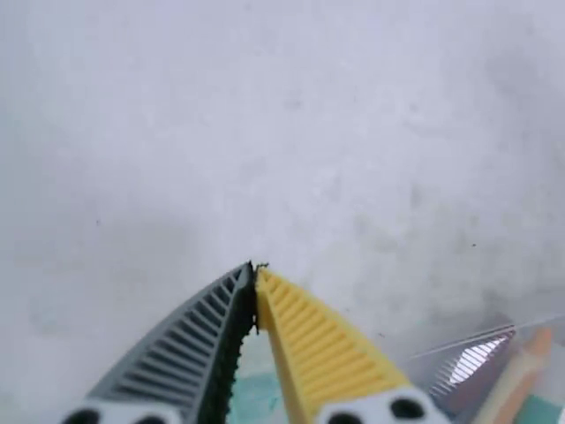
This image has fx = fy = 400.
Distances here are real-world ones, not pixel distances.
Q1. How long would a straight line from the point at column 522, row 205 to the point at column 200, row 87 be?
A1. 0.171 m

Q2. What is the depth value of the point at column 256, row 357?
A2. 0.190 m

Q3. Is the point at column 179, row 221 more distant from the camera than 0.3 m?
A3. No

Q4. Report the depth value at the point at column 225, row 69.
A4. 0.195 m

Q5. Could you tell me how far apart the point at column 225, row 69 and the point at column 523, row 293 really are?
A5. 0.187 m

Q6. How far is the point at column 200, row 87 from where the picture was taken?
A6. 0.194 m

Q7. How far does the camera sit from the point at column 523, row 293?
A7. 0.203 m

